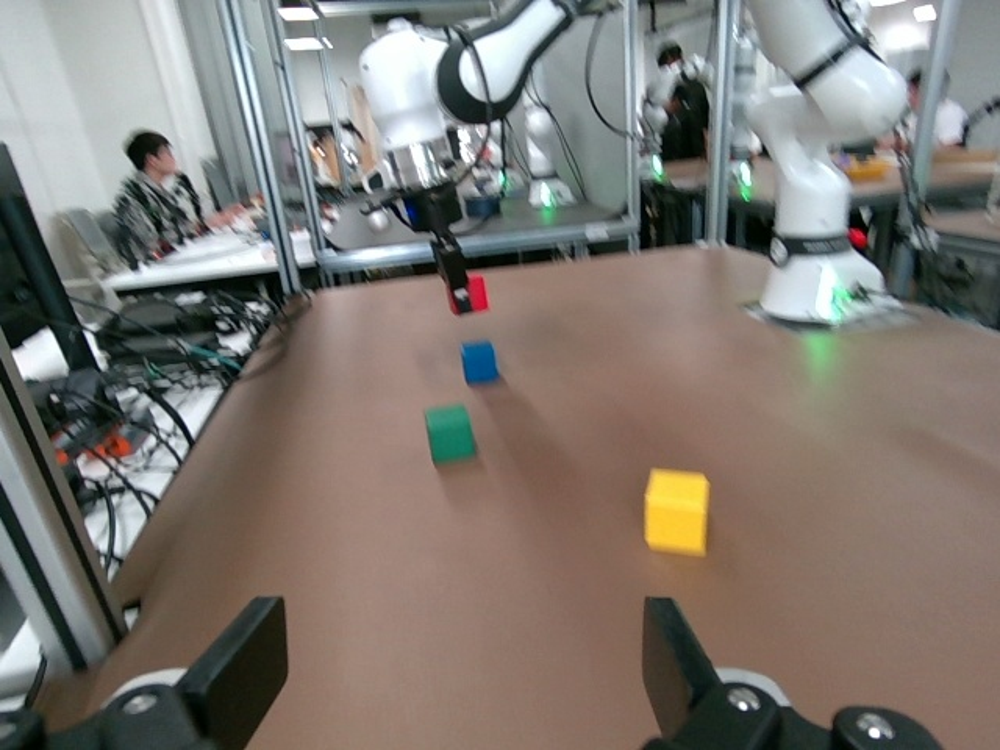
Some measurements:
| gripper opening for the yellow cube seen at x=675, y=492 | 5.1 centimetres |
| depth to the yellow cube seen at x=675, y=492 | 53.0 centimetres |
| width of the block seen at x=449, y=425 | 5.1 centimetres |
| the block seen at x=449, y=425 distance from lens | 70.2 centimetres |
